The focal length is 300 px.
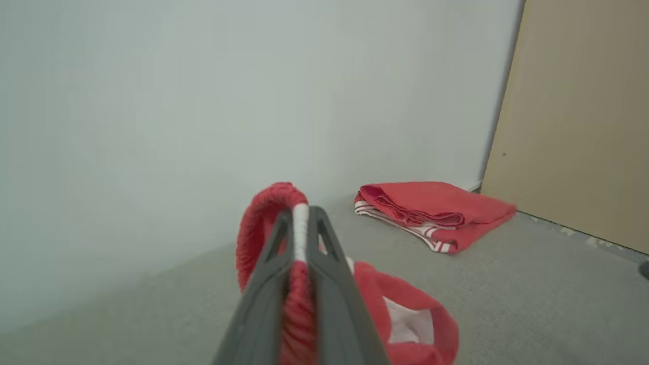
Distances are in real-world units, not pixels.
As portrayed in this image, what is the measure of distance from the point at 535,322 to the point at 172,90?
552 mm

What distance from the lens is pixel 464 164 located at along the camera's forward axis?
1186 mm

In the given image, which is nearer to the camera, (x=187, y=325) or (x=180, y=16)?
(x=187, y=325)

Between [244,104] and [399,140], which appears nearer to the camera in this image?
[244,104]

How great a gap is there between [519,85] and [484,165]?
341 millimetres

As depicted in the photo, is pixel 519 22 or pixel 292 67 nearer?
pixel 292 67

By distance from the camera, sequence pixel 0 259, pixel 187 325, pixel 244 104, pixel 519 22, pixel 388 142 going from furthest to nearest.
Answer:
pixel 519 22 → pixel 388 142 → pixel 244 104 → pixel 0 259 → pixel 187 325

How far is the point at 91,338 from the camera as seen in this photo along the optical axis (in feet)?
0.816

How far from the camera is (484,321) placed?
0.298 meters

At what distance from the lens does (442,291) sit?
0.334 m

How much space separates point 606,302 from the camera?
0.341 meters

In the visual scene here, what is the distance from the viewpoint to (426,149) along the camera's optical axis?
982mm

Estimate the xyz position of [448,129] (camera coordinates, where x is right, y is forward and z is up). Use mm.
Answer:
(399, 1033, 171)

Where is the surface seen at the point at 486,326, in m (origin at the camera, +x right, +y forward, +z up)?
(0.158, 0.293, -0.140)

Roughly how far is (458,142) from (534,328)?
0.892 metres

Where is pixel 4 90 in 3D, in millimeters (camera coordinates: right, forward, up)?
(-385, 321, 114)

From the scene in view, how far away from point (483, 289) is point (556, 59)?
92.3 cm

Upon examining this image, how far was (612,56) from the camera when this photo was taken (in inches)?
33.76

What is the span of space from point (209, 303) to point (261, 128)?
14.49 inches

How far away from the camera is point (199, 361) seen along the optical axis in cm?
23.0

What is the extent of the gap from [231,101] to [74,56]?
230 millimetres

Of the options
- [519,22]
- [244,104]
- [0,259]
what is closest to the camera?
[0,259]

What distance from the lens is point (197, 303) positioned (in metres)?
0.297
